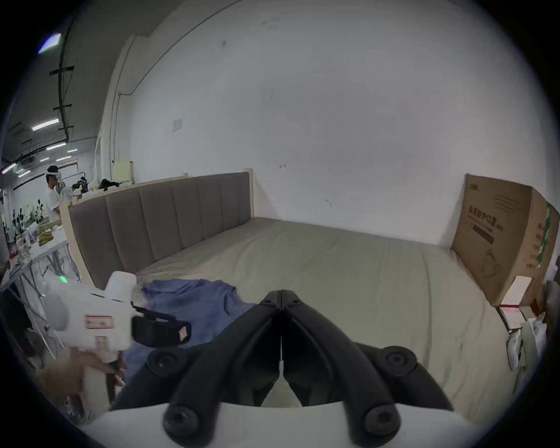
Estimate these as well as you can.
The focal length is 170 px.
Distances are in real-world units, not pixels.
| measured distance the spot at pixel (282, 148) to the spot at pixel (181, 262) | 92.0 centimetres |
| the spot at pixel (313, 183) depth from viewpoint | 103.6 centimetres |
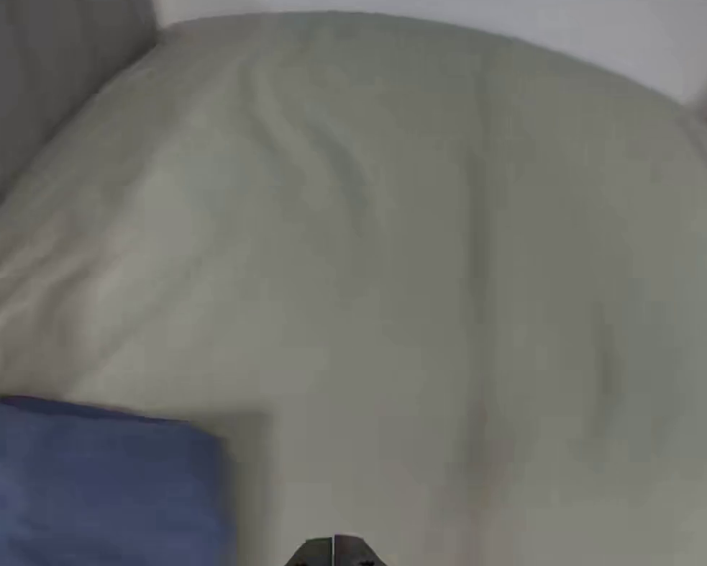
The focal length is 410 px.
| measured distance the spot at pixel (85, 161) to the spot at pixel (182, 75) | 23.5 centimetres |
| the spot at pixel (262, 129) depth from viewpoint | 44.3 centimetres |
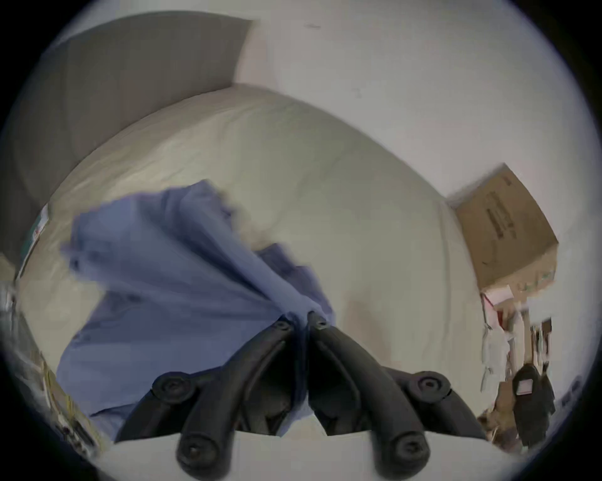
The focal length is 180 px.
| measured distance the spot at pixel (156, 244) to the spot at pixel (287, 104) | 73.4 centimetres |
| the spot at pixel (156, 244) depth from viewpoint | 18.5 centimetres |
